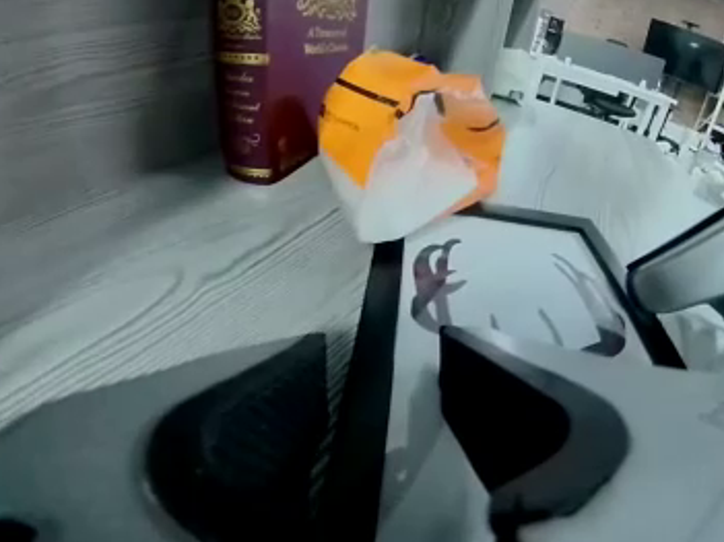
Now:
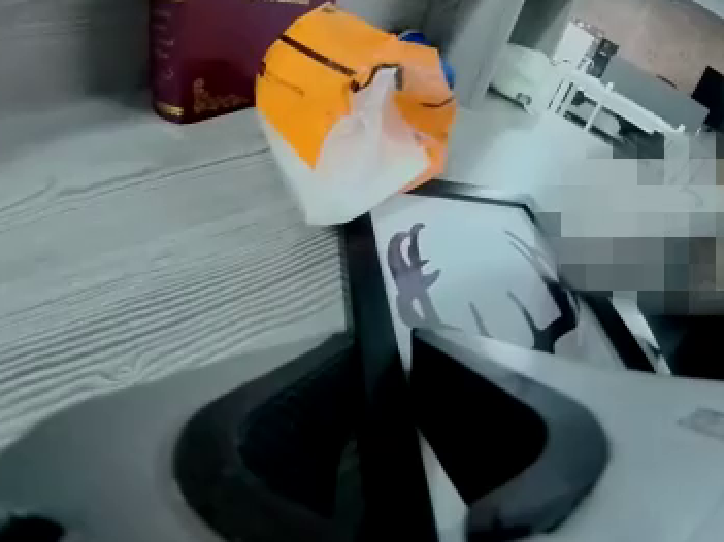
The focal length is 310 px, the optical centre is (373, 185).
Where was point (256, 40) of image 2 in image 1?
[318, 88]
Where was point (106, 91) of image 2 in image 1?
[167, 166]
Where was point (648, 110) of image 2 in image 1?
[608, 74]
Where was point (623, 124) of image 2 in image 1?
[587, 92]
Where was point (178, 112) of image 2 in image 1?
[266, 173]
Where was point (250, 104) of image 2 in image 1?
[317, 147]
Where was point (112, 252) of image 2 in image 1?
[307, 321]
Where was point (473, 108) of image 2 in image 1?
hidden
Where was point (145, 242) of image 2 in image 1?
[331, 301]
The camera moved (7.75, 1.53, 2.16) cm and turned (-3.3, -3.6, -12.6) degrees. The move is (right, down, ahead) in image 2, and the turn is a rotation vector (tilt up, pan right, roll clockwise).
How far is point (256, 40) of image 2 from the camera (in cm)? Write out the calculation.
Same point in image 1: (318, 88)
Lens distortion: too large to triangulate
Depth ≈ 21.5 cm
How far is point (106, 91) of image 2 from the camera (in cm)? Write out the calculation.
Same point in image 1: (167, 166)
Lens distortion: too large to triangulate
Depth ≈ 20.2 cm
